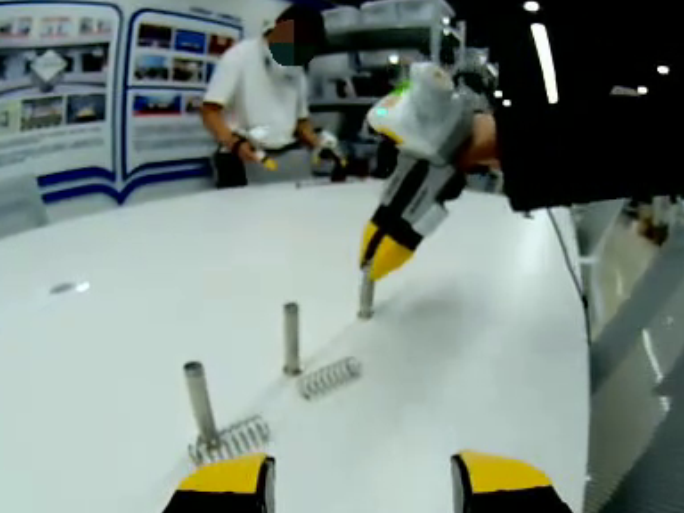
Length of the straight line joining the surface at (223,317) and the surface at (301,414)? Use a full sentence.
From the surface at (223,317) to the surface at (301,414) it is 17 cm.
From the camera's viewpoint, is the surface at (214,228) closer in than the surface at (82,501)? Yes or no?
No
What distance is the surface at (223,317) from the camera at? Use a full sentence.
The surface at (223,317) sits 38 cm from the camera.
